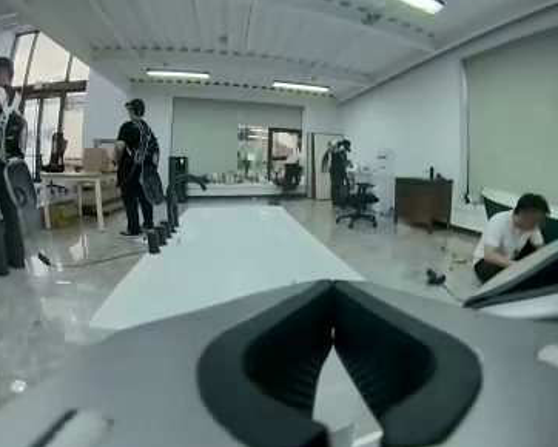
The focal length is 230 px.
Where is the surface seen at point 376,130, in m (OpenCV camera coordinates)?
(1.982, -1.901, 4.217)

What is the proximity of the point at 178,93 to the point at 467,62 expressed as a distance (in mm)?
5587

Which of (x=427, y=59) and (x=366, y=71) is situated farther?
(x=366, y=71)

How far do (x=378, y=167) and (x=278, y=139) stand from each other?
7.357 feet

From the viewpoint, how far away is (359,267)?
6.820 ft

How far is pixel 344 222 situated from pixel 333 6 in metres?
3.01

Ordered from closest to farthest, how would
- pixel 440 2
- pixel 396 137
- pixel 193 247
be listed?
pixel 193 247 < pixel 440 2 < pixel 396 137

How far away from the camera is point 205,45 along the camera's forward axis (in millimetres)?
3244

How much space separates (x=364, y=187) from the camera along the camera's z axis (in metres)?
3.30

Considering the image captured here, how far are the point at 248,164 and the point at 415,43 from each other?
392.4 cm

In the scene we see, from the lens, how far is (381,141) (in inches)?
162.51

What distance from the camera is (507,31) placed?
4.237 ft

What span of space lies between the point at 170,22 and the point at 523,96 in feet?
15.75

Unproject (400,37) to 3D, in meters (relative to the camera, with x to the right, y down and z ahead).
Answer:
(1.491, -2.403, 2.126)

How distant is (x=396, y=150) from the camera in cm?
374.9

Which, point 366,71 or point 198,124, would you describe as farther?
point 198,124

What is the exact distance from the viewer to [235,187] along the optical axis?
5119mm

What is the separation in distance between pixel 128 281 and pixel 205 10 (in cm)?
328.7

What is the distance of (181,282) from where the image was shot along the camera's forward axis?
74.2 centimetres

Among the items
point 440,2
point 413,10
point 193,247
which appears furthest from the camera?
point 413,10

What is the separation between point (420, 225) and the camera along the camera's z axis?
124.89 inches

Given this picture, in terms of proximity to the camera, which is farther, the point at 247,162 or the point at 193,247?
the point at 247,162

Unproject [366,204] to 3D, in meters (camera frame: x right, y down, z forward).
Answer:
(1.352, -0.275, 3.469)
